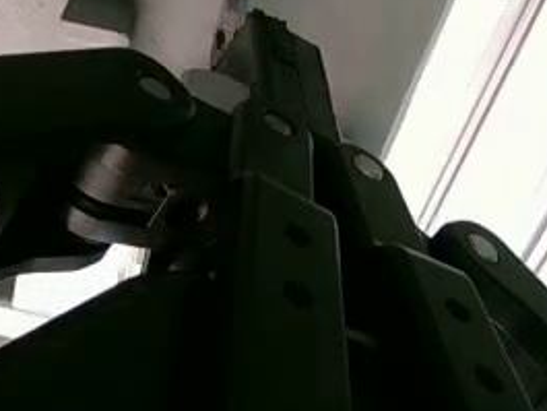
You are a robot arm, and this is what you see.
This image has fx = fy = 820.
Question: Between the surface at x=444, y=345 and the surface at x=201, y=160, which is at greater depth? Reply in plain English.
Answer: Between the surface at x=444, y=345 and the surface at x=201, y=160, the one lying at greater depth is the surface at x=201, y=160.

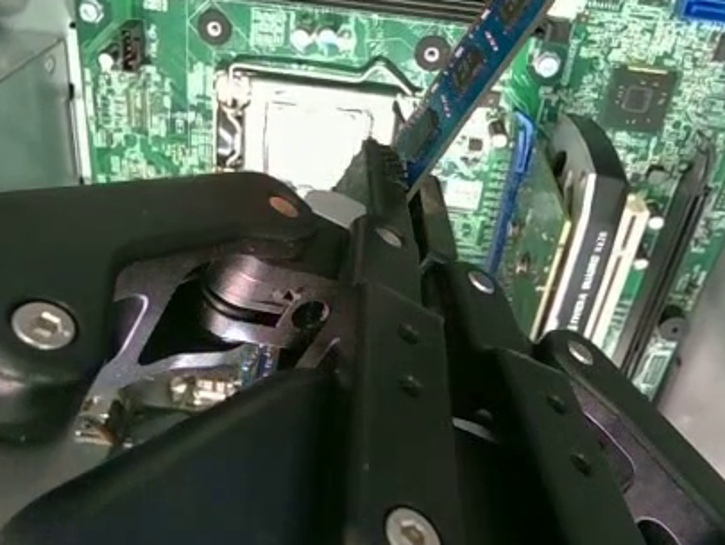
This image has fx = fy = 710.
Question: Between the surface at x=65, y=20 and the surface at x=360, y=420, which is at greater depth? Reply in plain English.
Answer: Between the surface at x=65, y=20 and the surface at x=360, y=420, the one lying at greater depth is the surface at x=65, y=20.

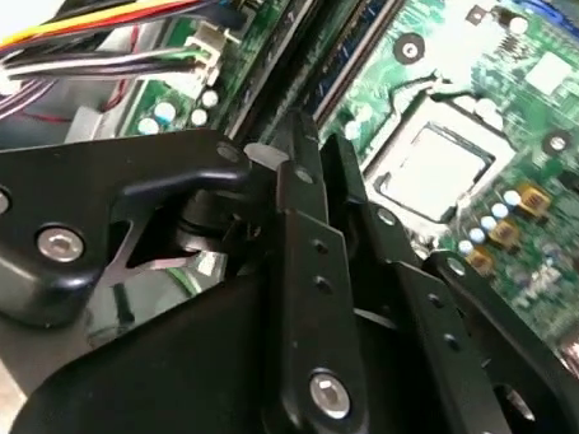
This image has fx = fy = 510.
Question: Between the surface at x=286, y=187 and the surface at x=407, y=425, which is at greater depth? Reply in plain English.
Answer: Between the surface at x=286, y=187 and the surface at x=407, y=425, the one lying at greater depth is the surface at x=286, y=187.

